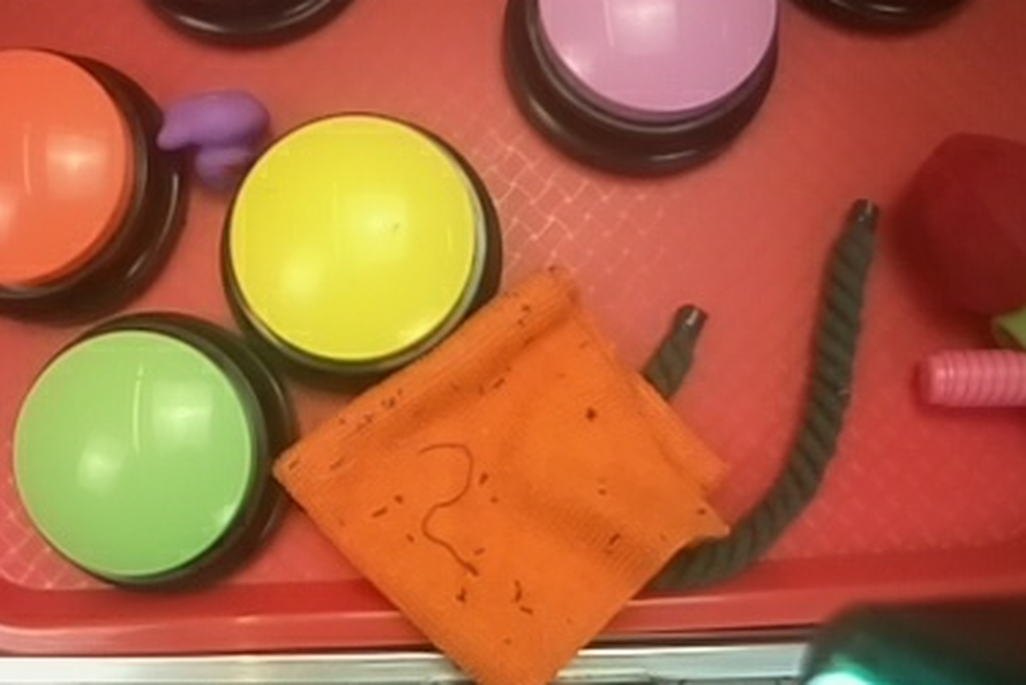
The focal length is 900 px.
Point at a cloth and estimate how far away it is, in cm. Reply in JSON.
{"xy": [500, 473], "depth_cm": 26.9}
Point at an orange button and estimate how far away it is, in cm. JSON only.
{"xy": [15, 167], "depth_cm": 25.1}
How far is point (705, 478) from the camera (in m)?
0.272
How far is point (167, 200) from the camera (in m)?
0.275
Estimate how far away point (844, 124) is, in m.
0.290
